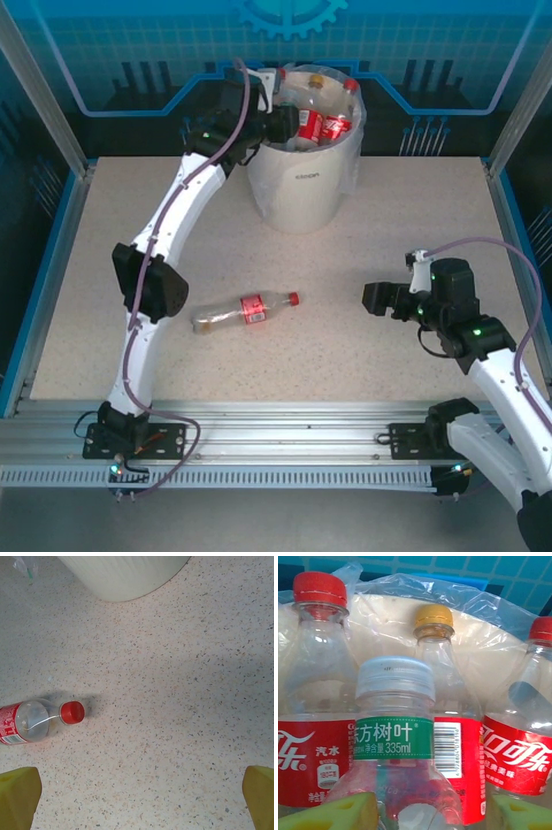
How far should you strafe to line up with the green label located at <394, 746>? Answer in inches.
=> Left: 0.6 inches.
Is the red-capped bottle located at <315, 687> positioned less than 2 inches from the arm's fingertips?
=> No.
Going by the picture from the wrist, should the gripper shift up or shift down to point at the green label located at <394, 746>?
=> Up.
